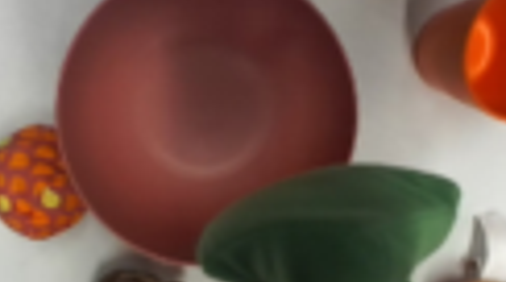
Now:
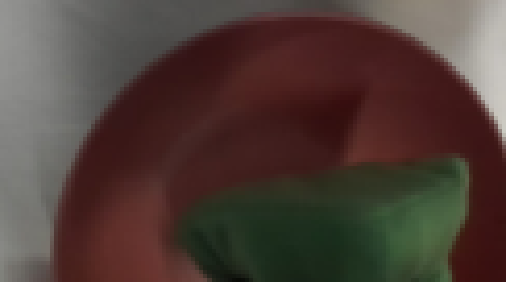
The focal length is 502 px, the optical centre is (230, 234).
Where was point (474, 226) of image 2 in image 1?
[336, 131]
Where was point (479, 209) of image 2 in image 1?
[339, 119]
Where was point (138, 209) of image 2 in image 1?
[119, 83]
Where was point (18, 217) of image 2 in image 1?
[38, 75]
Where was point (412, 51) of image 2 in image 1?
[300, 1]
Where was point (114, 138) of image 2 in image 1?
[107, 23]
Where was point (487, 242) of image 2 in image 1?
[341, 142]
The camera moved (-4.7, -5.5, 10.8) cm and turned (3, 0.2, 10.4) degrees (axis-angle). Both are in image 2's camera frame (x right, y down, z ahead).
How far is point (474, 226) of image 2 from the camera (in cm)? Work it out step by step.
Same point in image 1: (336, 131)
Lens distortion: small
Without the rotation = (336, 131) rotated by (-3, -0.2, -10.4) degrees = (315, 141)
Shift in x = 315 − 474 = -159 px
Pixels from centre = 315 − 230 = 85 px
Depth = (focal length × move right − pixels from centre × move ahead) / shift = (502 × (-4.7) − 85 × 10.8) / (-159) = (-2359.4 − 918) / (-159) = -3277.4 / (-159) = 20.6 cm
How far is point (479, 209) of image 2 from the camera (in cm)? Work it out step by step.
Same point in image 1: (339, 119)
Lens distortion: small
Without the rotation = (339, 119) rotated by (-3, -0.2, -10.4) degrees = (316, 129)
Shift in x = 316 − 479 = -163 px
Pixels from centre = 316 − 230 = 86 px
Depth = (focal length × move right − pixels from centre × move ahead) / shift = (502 × (-4.7) − 86 × 10.8) / (-163) = (-2359.4 − 928.8) / (-163) = -3288.2 / (-163) = 20.2 cm
